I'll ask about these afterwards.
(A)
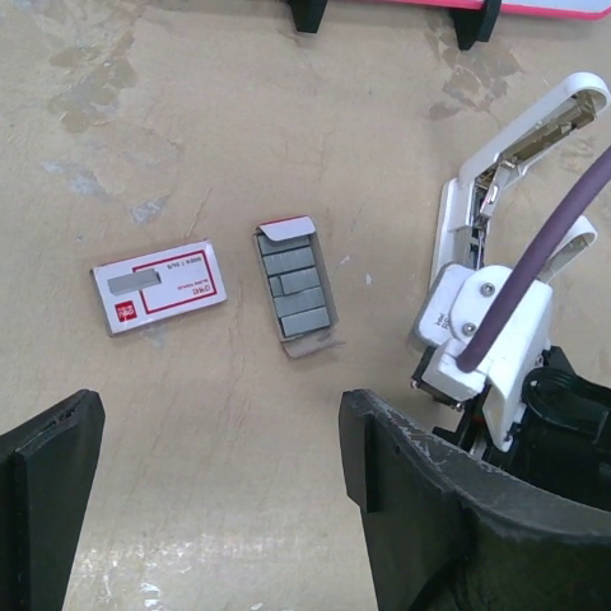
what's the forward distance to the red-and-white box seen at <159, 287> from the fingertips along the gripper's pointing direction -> Ignoring sideways offset, the red-and-white box seen at <159, 287> is ahead of the fingertips along the approach axis by 13.2cm.
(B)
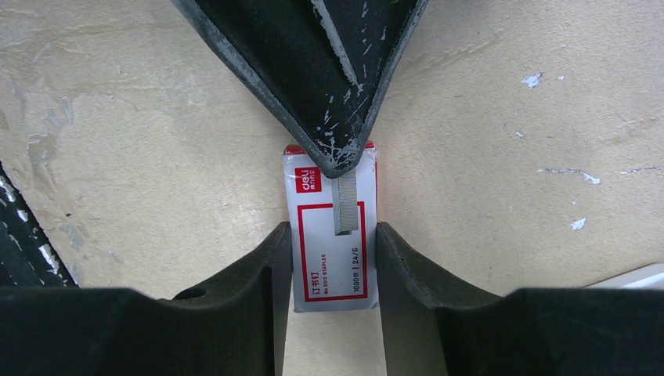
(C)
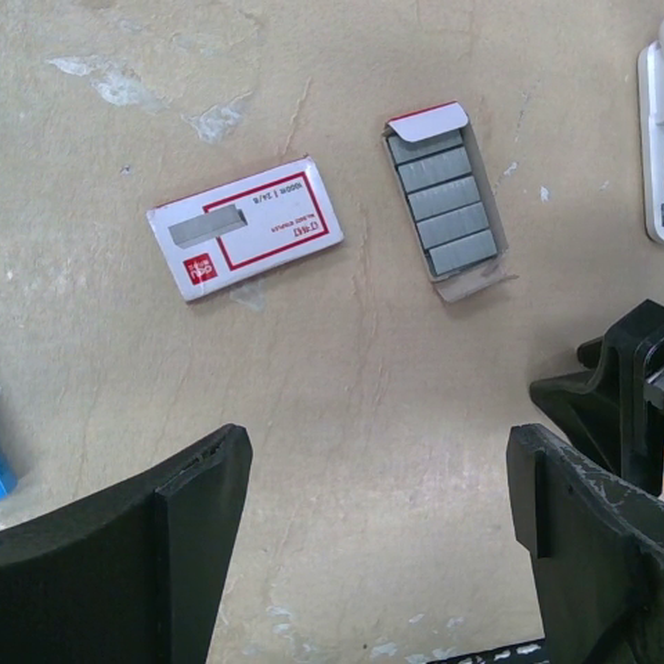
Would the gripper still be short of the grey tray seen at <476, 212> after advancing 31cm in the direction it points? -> no
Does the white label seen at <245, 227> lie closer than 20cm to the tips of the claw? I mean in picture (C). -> yes
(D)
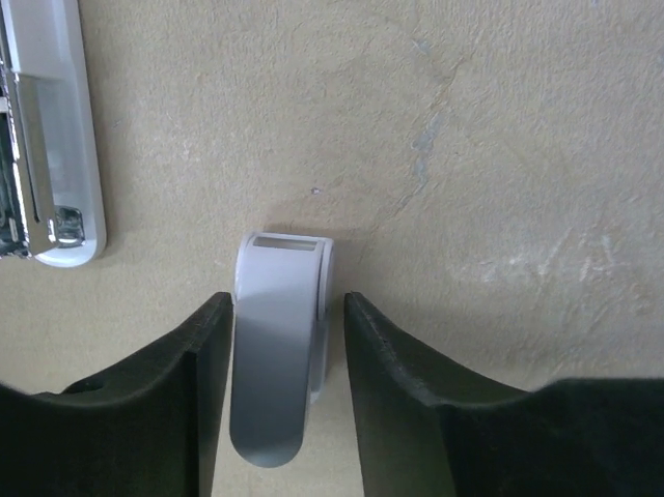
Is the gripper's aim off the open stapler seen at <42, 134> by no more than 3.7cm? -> no
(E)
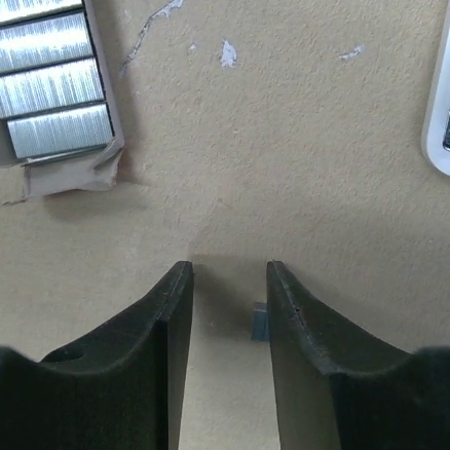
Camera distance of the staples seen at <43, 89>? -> From where the picture was taken, the staples seen at <43, 89> are about 13.4cm away.
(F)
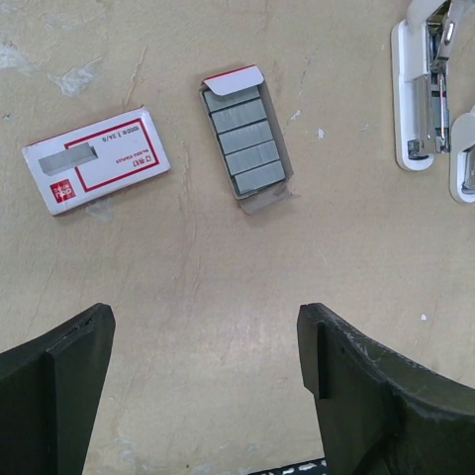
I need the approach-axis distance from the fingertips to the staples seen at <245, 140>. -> Counting only the direction the gripper points, the staples seen at <245, 140> are ahead of the jaw tips by 14.0cm.
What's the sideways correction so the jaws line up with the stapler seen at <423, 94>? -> Laterally, the stapler seen at <423, 94> lies away from the gripper tips by 13.7cm to the right.
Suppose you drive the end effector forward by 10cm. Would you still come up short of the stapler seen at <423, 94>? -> yes
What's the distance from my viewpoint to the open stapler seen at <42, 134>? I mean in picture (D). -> The camera's distance to the open stapler seen at <42, 134> comes out to 13.6cm.
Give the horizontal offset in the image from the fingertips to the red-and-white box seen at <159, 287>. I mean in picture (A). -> The TCP must translate sideways to align with the red-and-white box seen at <159, 287>, by 4.5cm to the left.
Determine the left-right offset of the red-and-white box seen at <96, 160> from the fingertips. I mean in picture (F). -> To be in line with the red-and-white box seen at <96, 160>, the fingertips should slide 6.4cm to the left.
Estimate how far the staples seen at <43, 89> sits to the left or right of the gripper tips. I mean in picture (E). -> With respect to the gripper tips, the lateral displacement of the staples seen at <43, 89> is 5.6cm to the left.
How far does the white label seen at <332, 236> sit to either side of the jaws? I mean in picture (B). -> Lining my fingers up with the white label seen at <332, 236> takes a sideways move of 0.1cm to the left.
